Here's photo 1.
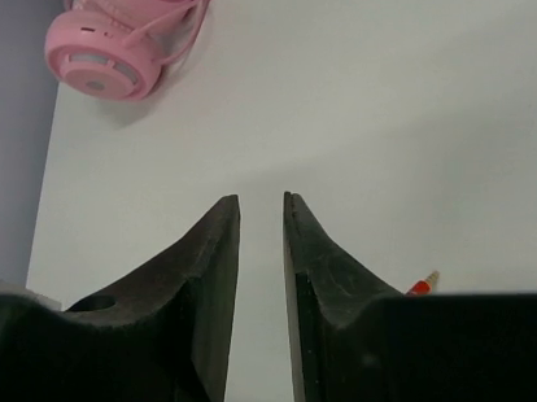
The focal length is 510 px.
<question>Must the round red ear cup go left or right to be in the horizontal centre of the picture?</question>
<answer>right</answer>
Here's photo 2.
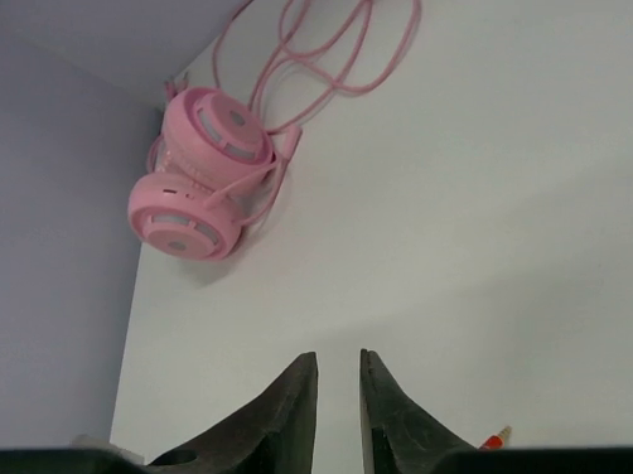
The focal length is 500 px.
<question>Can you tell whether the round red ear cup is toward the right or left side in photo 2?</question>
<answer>left</answer>
